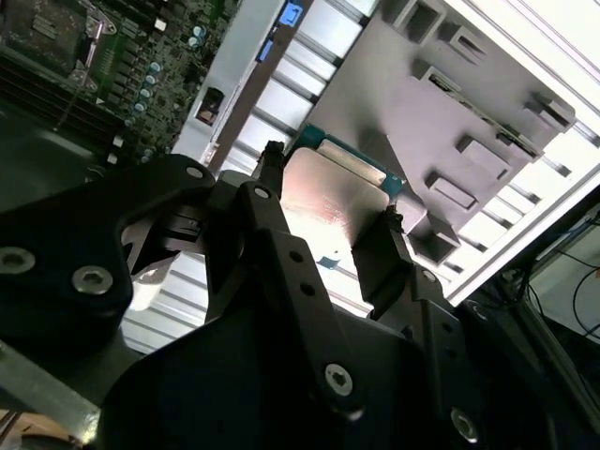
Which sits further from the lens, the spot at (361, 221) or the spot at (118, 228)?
spot at (361, 221)

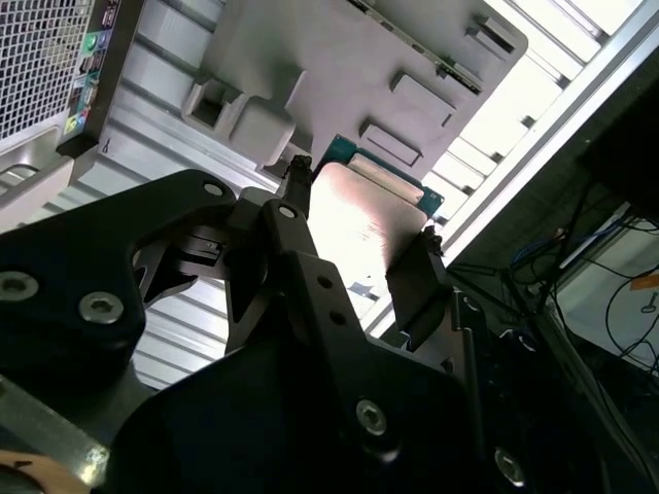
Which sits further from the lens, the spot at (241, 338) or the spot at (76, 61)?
spot at (76, 61)

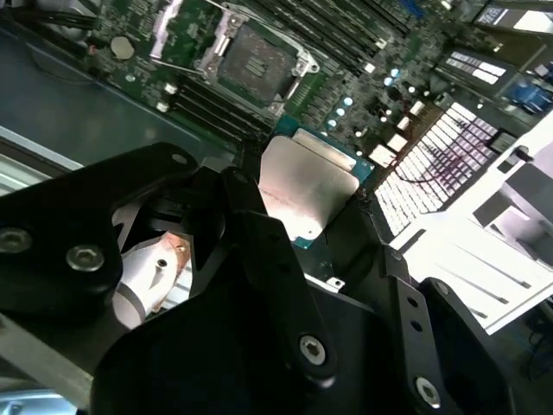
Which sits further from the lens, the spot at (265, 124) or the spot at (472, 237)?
spot at (472, 237)

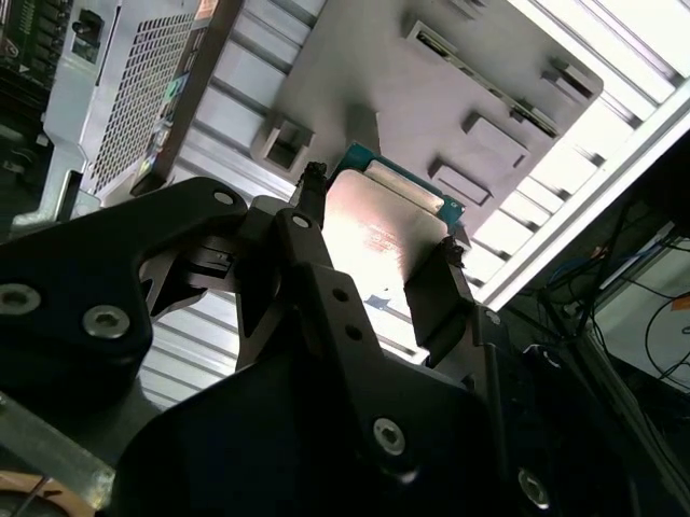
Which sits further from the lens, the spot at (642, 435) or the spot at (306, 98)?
spot at (642, 435)

